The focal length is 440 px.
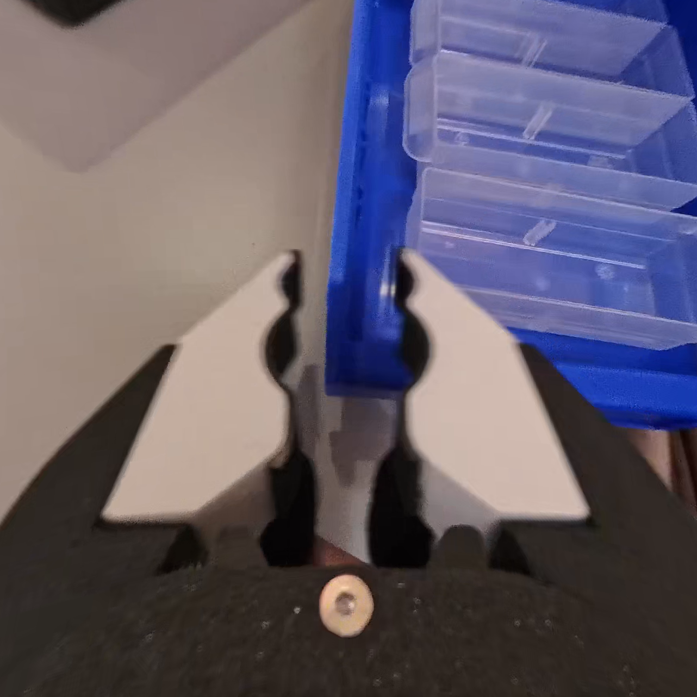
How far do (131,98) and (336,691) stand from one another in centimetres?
26.7

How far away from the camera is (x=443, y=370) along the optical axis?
0.089m

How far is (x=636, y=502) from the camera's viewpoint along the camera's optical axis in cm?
6.7

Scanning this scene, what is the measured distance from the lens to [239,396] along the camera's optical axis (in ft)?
0.275

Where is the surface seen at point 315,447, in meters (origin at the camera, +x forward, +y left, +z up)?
(0.191, 0.014, -0.040)

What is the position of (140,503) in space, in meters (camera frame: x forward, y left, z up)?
(0.068, 0.030, -0.022)

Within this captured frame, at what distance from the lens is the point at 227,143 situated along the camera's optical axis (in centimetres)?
22.2

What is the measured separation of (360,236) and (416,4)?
5.41 inches

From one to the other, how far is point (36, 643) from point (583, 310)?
189 mm

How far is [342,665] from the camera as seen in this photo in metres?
0.049

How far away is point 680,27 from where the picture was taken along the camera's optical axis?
23.7cm

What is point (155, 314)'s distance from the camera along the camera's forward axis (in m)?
0.196

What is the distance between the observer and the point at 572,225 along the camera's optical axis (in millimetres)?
204

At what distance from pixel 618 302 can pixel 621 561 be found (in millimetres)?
187

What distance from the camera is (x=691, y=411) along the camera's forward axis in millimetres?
157

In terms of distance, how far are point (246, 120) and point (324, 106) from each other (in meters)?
0.045

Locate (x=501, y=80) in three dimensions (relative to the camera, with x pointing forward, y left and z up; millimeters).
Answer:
(209, -78, 138)

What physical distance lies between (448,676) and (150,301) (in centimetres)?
18.7
